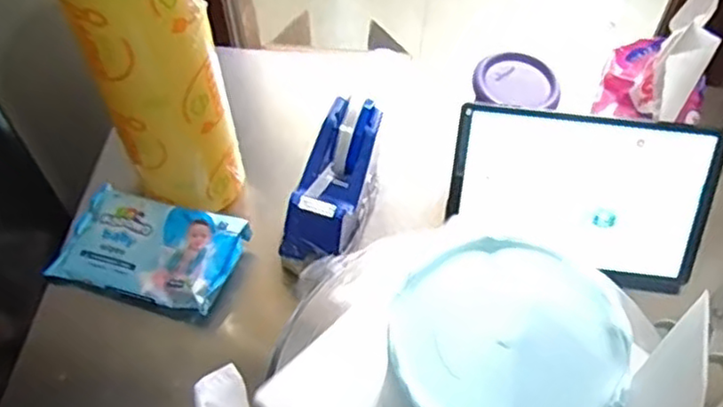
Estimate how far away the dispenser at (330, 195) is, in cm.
64.8
